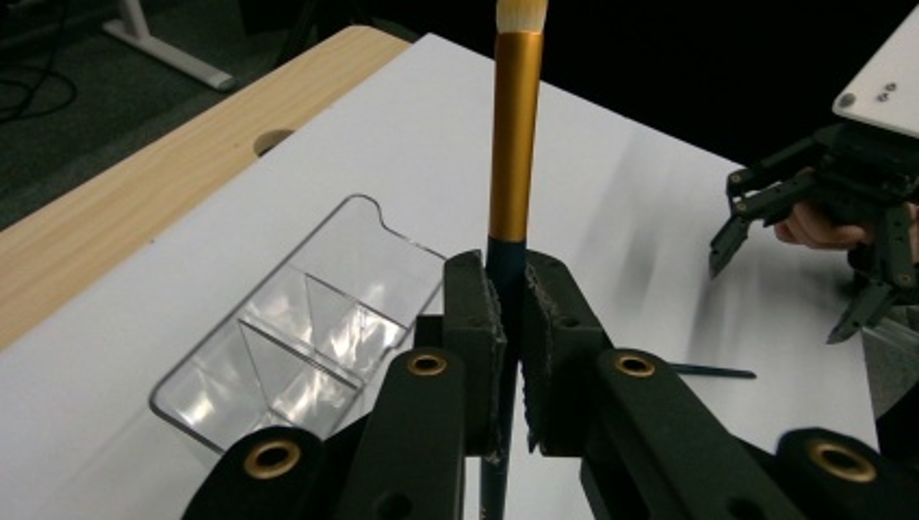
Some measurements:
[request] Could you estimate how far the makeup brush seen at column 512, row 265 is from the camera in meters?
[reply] 0.096
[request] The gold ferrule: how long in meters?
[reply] 0.037
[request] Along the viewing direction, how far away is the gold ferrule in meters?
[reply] 0.079
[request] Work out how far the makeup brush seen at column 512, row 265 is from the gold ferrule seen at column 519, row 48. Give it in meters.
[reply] 0.040
